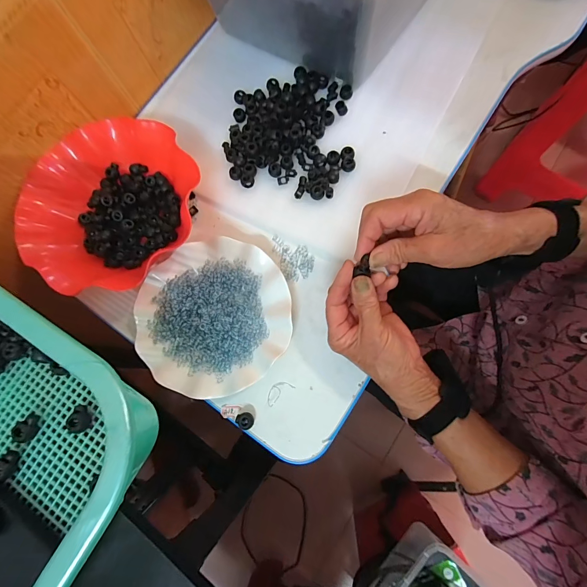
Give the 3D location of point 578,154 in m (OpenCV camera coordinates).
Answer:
(0.949, -0.463, 1.076)

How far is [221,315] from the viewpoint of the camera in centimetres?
37.6

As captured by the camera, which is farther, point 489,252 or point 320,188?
point 320,188

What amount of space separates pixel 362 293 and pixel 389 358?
6.7 cm

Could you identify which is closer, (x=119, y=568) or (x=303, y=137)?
(x=119, y=568)

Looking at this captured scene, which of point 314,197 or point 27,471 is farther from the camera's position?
point 314,197

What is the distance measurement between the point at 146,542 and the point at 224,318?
20.9 centimetres

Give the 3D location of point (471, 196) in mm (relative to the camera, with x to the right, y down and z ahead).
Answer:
(580, -317, 1057)

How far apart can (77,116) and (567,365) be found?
63.1 cm

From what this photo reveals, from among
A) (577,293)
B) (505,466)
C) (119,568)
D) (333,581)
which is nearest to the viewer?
(119,568)

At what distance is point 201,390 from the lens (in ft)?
1.171

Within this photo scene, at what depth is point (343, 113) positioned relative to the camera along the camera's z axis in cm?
42.8

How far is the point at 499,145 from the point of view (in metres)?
1.055

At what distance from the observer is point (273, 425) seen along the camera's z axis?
0.359m

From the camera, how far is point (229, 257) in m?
0.397

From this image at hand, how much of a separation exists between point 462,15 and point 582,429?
1.746 ft

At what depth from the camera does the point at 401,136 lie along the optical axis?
422mm

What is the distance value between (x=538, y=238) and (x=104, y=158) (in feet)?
1.684

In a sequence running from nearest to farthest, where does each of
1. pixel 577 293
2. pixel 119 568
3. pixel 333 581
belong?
pixel 119 568
pixel 577 293
pixel 333 581

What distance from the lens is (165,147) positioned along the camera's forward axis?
0.418 metres

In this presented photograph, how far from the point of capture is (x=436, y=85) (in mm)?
436

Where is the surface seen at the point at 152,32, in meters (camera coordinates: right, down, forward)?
(-0.198, -0.365, 0.452)

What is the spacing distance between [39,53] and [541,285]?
63.3 cm
